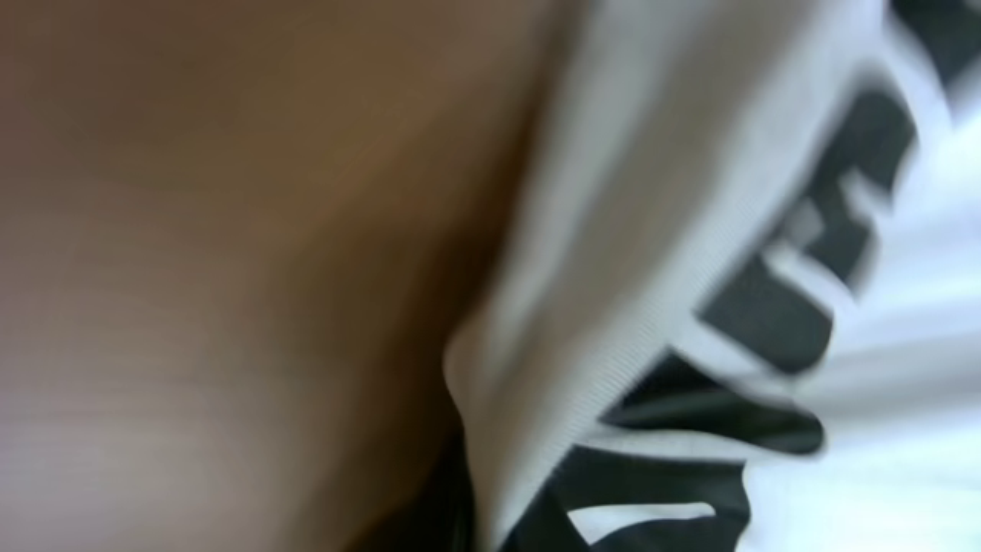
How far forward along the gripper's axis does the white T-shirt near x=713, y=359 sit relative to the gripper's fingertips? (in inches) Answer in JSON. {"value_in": 1.3}
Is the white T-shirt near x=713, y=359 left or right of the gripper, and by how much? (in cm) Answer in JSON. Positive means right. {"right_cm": 5.7}
